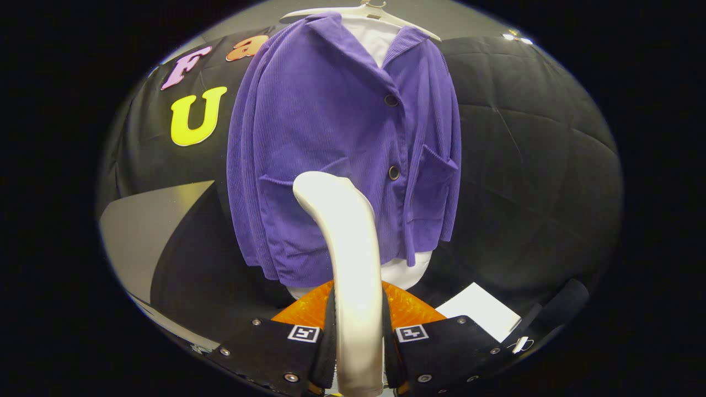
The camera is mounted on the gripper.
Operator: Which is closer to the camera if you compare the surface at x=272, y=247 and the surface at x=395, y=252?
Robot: the surface at x=272, y=247
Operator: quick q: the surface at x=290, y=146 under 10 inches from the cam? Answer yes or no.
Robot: yes
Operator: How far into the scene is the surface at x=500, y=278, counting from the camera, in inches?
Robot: 20.4 inches
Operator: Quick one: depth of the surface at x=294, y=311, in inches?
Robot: 3.4 inches
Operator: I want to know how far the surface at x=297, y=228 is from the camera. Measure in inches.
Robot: 9.0 inches
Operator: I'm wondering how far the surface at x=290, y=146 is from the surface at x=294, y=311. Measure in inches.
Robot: 8.4 inches
